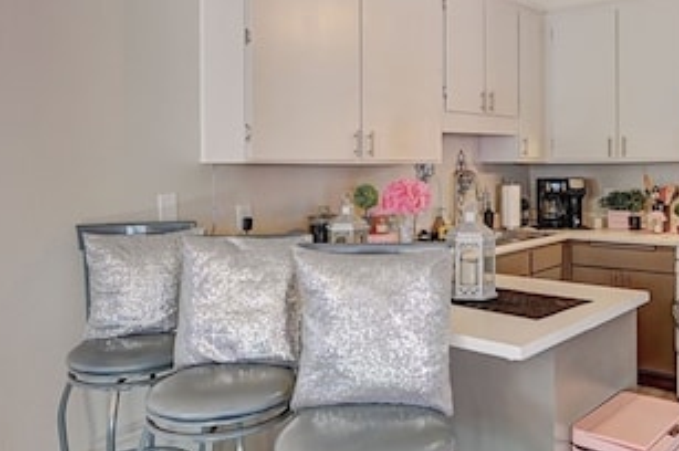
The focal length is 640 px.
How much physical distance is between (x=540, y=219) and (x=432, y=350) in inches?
121

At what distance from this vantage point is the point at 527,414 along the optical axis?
1767 millimetres

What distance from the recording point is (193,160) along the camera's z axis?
2866mm

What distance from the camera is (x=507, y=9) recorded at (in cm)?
394

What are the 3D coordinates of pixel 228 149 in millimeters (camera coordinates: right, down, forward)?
(-452, -332, 2766)

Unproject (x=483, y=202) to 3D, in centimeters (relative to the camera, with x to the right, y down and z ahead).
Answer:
(100, -17, 431)

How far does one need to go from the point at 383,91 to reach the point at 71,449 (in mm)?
2013

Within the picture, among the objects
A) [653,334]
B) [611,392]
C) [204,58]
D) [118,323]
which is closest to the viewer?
[611,392]

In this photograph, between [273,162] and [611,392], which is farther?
[273,162]

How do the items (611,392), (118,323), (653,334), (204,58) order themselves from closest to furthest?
1. (611,392)
2. (118,323)
3. (204,58)
4. (653,334)

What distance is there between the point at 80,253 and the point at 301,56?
1186mm

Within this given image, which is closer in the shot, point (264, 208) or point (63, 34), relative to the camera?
point (63, 34)

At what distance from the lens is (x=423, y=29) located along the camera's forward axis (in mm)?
3377

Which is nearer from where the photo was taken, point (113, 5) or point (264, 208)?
point (113, 5)

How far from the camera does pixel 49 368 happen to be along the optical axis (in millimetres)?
2530

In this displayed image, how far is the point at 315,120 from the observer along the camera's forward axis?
9.52 ft

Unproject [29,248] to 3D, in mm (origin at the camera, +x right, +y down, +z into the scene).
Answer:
(-1073, 68, 2442)

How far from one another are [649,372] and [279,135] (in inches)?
105

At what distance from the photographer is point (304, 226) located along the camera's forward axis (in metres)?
3.32

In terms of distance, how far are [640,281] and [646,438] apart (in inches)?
90.0

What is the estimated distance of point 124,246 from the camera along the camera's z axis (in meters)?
2.33

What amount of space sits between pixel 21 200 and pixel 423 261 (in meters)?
1.55

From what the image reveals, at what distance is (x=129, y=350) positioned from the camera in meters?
2.19
